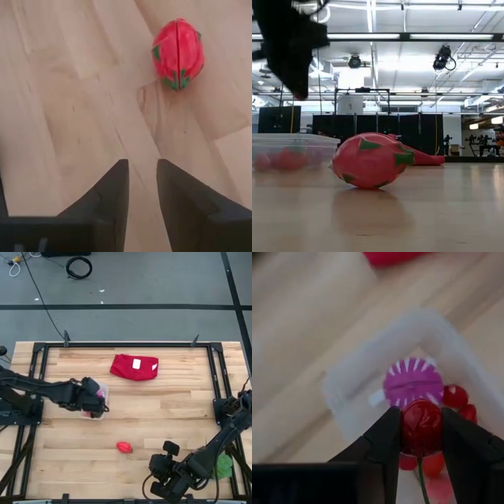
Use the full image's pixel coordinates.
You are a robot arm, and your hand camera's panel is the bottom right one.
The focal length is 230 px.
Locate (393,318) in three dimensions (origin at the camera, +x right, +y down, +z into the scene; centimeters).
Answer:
(1.8, -6.8, 25.7)

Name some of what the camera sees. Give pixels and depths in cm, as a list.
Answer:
- small round red cherry [421, 425]: 9.1 cm

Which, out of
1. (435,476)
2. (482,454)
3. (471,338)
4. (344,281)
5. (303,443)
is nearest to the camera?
(482,454)

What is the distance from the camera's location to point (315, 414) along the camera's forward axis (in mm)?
264

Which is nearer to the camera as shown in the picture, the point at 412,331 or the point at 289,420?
the point at 412,331

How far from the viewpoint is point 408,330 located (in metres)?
0.25

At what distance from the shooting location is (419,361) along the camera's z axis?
0.667 feet

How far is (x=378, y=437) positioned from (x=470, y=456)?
2.9 centimetres

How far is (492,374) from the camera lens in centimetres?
21.7

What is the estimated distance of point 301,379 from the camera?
0.28 m

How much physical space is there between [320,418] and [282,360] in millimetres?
90

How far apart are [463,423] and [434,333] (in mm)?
174

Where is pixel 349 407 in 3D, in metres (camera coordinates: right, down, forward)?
(-0.031, 0.033, 0.253)

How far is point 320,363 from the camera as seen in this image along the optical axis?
0.27 metres

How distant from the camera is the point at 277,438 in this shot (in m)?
0.27

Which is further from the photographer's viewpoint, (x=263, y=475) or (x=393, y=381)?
(x=393, y=381)

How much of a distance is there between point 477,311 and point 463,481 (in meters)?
0.20

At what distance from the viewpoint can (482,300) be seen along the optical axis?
0.23m
